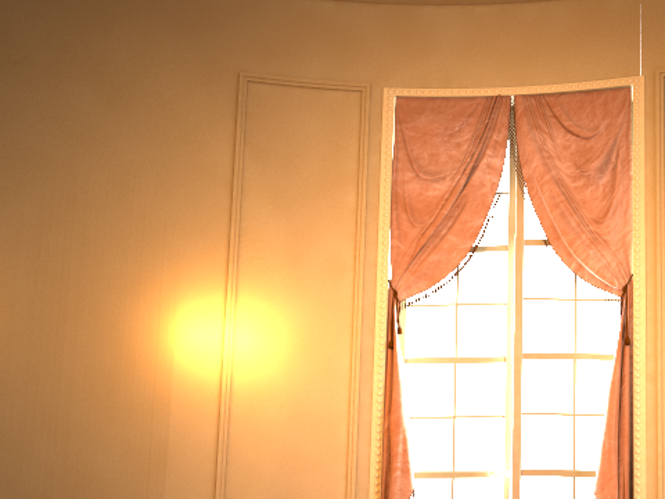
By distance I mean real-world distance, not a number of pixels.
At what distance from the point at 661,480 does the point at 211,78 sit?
3.18 meters

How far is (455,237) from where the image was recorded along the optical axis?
6.57 m

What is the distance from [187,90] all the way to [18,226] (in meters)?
1.15

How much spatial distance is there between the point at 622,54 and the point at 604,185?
72 cm

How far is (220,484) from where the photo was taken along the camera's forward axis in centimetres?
628

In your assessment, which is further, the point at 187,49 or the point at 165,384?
the point at 187,49

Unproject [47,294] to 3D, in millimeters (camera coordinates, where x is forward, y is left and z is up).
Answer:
(6314, 1369, -232)

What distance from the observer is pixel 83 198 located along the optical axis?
6498 mm

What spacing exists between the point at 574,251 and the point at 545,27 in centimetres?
130

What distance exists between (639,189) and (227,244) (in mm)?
2168

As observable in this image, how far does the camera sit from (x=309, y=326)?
6.54 m

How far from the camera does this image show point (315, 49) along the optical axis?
695 cm

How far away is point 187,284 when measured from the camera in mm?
6527

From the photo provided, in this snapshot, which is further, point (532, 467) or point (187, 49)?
point (187, 49)

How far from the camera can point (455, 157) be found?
22.1ft

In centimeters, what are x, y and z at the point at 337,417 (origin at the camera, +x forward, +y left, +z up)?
(641, -2, -87)

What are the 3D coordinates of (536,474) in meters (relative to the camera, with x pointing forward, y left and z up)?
(6.24, -1.05, -1.16)

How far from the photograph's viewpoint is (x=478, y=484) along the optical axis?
6.41 metres

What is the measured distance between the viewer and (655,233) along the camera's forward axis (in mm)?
6200

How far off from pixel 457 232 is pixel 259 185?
108 cm

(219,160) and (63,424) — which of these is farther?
(219,160)
